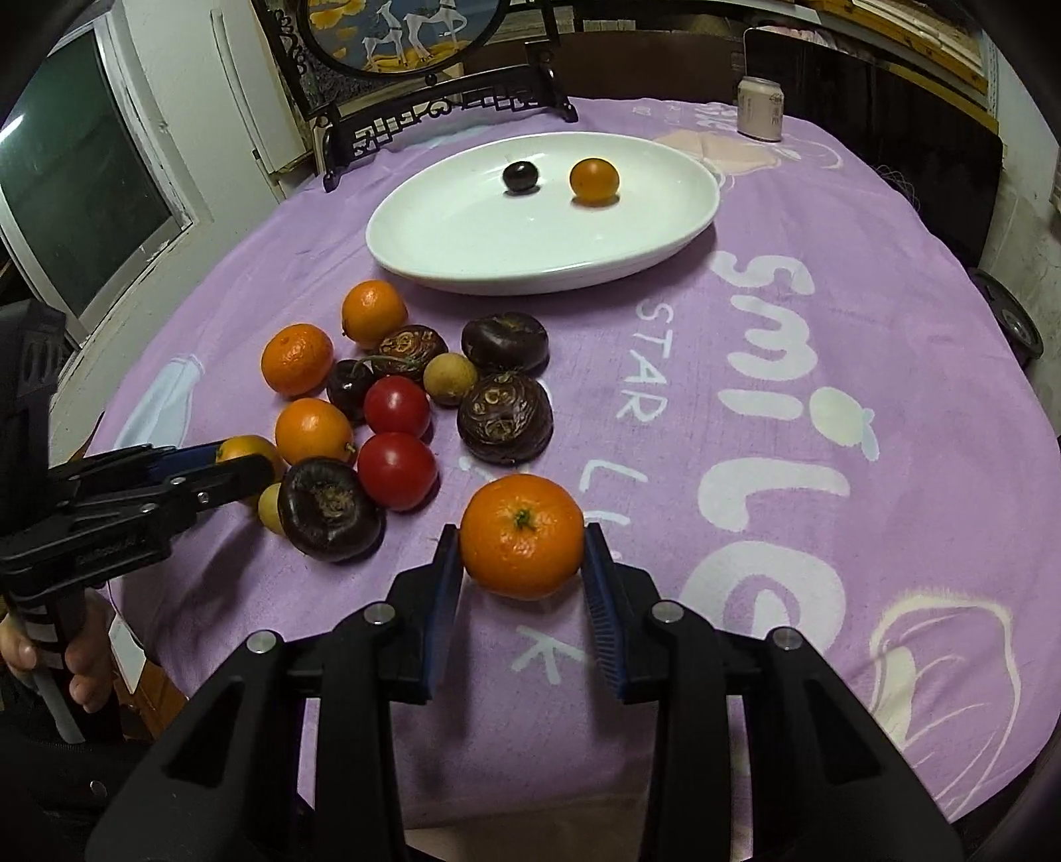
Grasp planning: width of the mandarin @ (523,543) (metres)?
roughly 0.03 m
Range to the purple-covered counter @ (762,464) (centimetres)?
The depth is 14 cm.
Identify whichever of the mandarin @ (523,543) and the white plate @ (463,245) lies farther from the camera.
That's the white plate.
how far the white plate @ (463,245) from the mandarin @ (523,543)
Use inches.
Best guess: 9 in.
